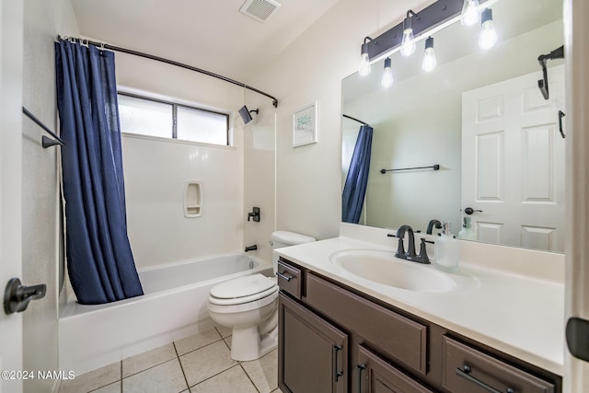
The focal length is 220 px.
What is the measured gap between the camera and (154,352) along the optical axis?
161 centimetres

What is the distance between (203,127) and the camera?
2.63 m

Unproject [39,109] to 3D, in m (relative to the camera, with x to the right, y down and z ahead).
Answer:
(-1.28, -0.43, 1.10)

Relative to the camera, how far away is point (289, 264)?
112 centimetres

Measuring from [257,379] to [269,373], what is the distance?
0.28 feet

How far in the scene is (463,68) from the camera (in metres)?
1.01

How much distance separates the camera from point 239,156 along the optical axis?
9.00ft

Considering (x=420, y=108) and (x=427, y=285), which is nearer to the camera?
(x=427, y=285)

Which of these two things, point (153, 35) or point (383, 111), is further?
point (153, 35)

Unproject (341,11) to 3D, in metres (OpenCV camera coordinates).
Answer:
(0.33, -1.27, 1.51)

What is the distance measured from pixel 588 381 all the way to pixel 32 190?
175cm

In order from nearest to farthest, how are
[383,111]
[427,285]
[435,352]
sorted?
[435,352], [427,285], [383,111]

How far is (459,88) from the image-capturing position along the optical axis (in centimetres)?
103

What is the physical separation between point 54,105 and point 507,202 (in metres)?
2.51

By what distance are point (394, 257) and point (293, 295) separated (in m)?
0.54

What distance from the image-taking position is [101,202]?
1.55 meters

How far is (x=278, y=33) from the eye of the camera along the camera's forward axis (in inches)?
73.4

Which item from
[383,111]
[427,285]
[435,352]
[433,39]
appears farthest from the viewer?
[383,111]

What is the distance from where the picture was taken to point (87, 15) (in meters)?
1.69

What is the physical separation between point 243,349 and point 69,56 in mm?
2274

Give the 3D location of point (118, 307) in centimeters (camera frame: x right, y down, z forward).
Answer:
(-122, 77, 152)

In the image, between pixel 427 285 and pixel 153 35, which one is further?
pixel 153 35

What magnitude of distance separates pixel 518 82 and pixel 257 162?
2.08 m
